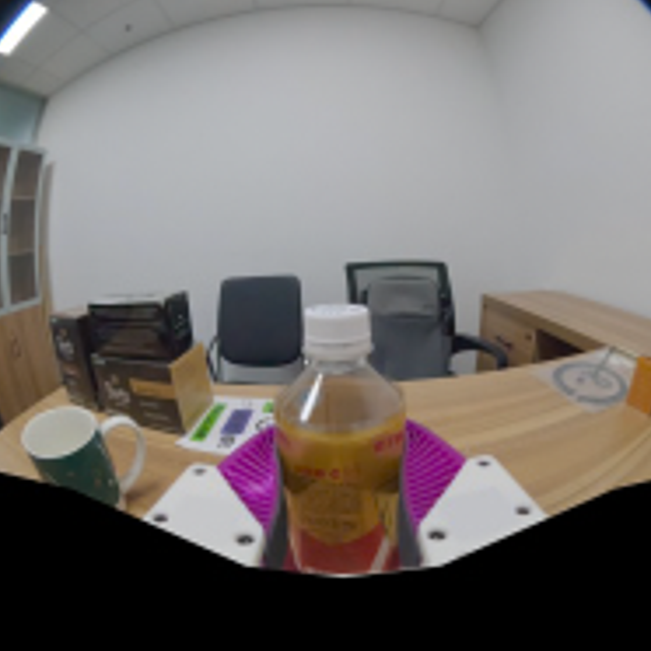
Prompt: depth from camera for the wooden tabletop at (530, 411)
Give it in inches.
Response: The depth is 13.6 inches.

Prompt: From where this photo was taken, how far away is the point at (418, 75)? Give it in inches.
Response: 50.0 inches from the camera.

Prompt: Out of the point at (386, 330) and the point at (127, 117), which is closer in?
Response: The point at (386, 330) is closer.

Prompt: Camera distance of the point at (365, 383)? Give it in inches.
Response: Roughly 4.2 inches.

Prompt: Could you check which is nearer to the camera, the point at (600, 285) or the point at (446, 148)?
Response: It looks like the point at (600, 285) is nearer.

